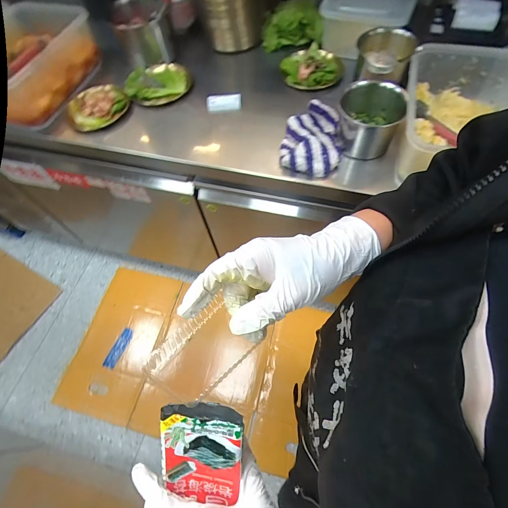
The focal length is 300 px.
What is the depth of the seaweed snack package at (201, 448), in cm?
26.7
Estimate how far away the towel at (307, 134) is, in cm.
66.5
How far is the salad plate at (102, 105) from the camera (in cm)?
78.6
